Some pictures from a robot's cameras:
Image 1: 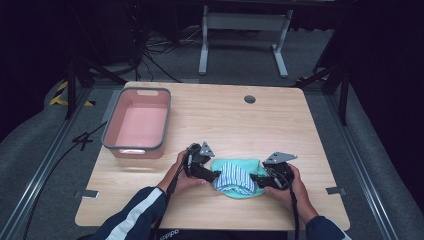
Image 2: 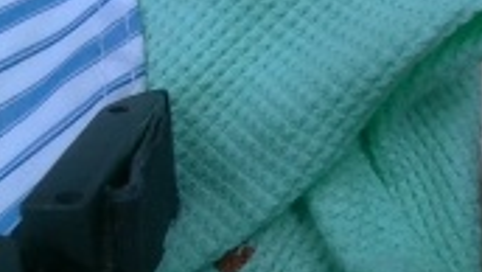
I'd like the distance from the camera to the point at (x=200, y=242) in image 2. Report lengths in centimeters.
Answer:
About 8.8 cm from the camera.
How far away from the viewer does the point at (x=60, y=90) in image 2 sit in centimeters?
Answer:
It's roughly 9.7 cm from the lens.
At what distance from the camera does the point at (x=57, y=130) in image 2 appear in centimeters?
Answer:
Looks like 9.5 cm.
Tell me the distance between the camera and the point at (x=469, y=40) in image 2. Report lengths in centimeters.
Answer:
Approximately 8.7 cm.
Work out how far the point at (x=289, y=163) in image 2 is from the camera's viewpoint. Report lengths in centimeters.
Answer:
Its depth is about 8.7 cm.
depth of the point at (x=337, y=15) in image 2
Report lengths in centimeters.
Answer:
Looks like 8.8 cm.
